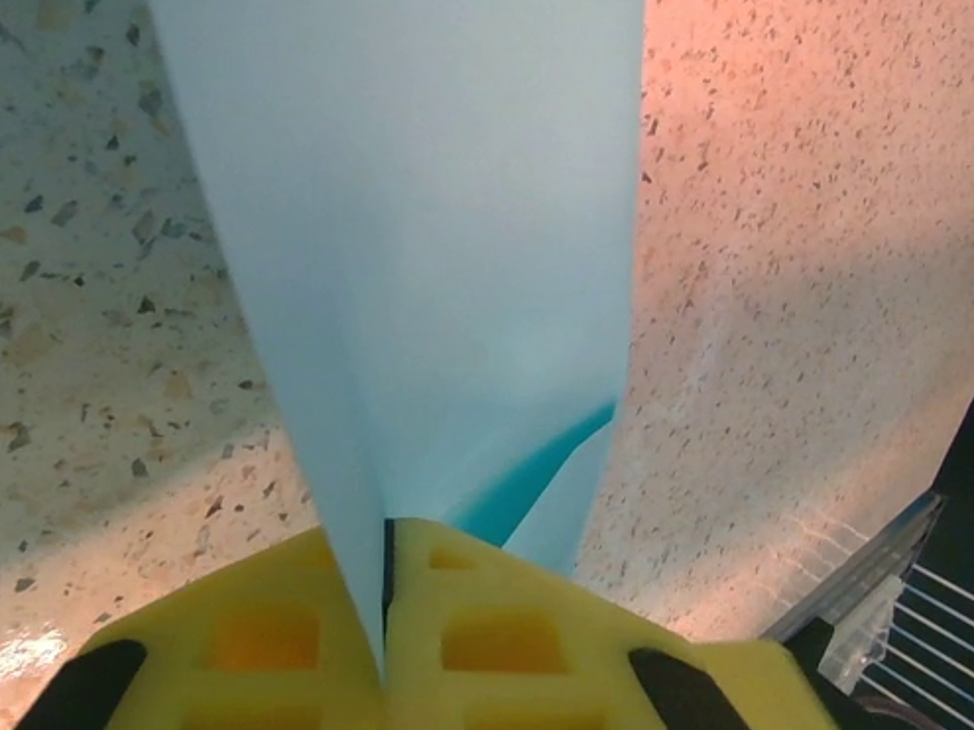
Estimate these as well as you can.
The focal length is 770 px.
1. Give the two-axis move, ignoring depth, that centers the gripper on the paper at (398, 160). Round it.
0 cm right and 4 cm up should do it.
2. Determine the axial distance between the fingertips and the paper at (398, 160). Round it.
Roughly 4 cm ahead of the tips.
